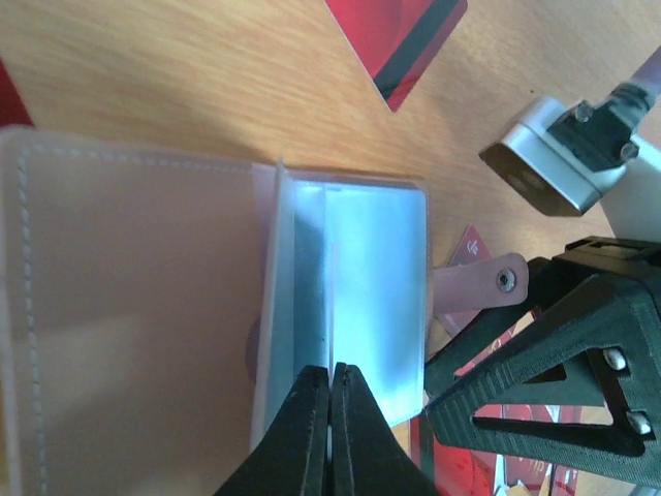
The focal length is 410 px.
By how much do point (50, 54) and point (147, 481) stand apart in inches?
4.40

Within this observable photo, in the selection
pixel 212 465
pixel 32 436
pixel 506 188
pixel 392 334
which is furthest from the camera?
pixel 506 188

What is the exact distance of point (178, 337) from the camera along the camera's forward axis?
0.115m

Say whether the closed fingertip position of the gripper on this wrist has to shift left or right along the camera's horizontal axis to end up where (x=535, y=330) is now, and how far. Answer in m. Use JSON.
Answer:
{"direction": "right", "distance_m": 0.069}

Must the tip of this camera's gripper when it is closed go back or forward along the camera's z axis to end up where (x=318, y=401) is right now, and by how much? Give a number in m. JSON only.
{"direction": "back", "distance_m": 0.020}

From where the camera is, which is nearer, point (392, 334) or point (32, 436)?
point (32, 436)

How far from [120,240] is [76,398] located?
40 millimetres

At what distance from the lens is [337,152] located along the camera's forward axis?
0.150 m

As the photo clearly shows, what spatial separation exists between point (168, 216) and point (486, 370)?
11.4cm

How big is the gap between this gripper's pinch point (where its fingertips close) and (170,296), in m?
0.052

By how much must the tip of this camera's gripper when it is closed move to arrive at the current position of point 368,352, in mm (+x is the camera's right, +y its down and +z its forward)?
(15, 7, 56)

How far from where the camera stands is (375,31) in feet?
0.524

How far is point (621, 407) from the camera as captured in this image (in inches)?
5.01

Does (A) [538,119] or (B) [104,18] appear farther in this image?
(A) [538,119]

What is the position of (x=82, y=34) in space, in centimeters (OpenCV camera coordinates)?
(-5.9, -5.0, 9.6)

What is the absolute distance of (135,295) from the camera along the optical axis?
10.7cm

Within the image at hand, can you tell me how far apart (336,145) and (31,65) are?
92 millimetres

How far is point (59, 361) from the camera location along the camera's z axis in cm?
9.6

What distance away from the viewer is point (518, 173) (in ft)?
0.514

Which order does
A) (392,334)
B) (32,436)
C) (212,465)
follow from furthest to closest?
(392,334)
(212,465)
(32,436)

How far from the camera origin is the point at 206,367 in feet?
0.395

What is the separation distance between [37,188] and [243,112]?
59mm

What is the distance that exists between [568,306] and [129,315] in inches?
5.25

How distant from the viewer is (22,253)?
9.1 centimetres

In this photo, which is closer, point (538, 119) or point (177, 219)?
point (177, 219)

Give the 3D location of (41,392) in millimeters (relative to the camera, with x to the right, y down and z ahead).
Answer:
(-67, 34, 94)

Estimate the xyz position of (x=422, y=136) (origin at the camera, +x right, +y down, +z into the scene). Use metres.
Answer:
(0.043, -0.049, 0.183)
